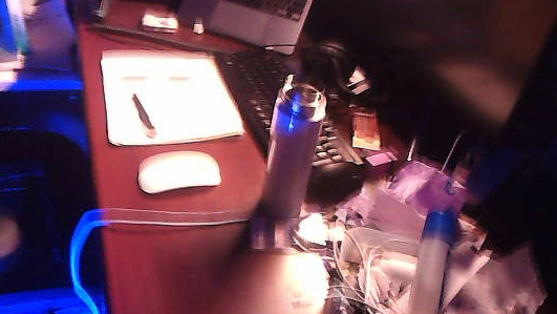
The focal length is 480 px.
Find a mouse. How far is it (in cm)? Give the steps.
Location: (168, 170)
Endpoints: (139, 175), (218, 165)
Size in the image = sqrt((218 - 139)^2 + (175 - 165)^2) = 80 px
True size: about 12.0 cm
Distance from the camera = focal length * true size / size in the image = 480 * 12.0 / 80 = 72.0 cm
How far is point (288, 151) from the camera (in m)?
0.65
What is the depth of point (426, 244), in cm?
57.5
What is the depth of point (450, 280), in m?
0.56
